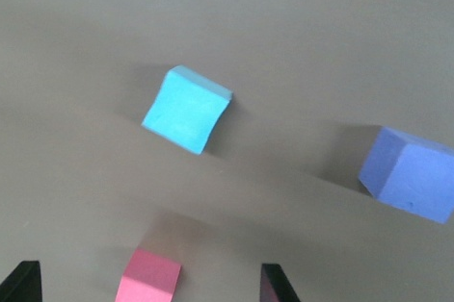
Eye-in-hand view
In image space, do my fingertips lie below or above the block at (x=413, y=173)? below
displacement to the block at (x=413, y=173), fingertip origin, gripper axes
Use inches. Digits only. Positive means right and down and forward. (8.5, -0.3, 6.2)
